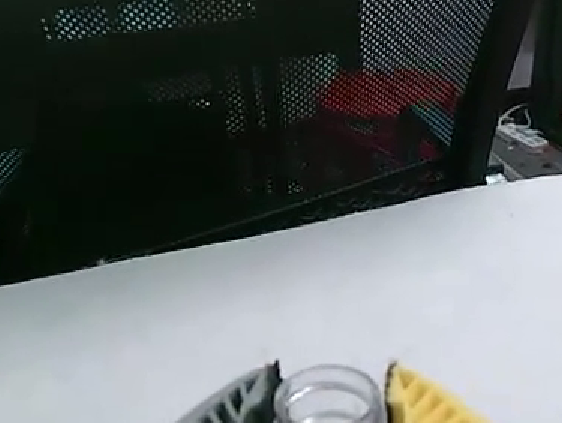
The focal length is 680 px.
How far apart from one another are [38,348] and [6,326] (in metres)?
0.03

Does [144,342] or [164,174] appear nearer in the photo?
[144,342]

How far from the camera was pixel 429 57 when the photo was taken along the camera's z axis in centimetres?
51.1

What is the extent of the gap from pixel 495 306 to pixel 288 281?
108 mm

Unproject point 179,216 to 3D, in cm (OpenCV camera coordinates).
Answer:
(-7.9, 0.4, 53.8)

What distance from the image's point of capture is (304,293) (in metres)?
0.35

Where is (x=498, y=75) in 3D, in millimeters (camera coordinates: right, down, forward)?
(174, -109, 536)

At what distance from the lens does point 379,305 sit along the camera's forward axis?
0.33 meters

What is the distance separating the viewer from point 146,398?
0.29m

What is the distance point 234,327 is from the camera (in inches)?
13.02

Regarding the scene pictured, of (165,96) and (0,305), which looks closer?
(0,305)

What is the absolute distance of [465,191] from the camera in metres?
0.42

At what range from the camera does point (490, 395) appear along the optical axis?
273 millimetres

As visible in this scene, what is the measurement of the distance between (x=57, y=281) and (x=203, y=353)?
0.11 meters

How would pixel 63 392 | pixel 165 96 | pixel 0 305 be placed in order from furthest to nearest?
1. pixel 165 96
2. pixel 0 305
3. pixel 63 392

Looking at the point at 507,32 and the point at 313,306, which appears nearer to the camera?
the point at 313,306

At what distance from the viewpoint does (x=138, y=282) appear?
0.37 meters

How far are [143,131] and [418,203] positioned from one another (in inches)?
8.03

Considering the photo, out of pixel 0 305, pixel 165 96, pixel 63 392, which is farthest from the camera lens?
pixel 165 96

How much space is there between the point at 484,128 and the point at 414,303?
0.29 metres

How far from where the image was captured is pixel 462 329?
0.31 meters

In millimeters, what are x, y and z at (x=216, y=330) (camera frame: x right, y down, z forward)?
(-31, 58, 330)

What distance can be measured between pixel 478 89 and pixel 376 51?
0.10m
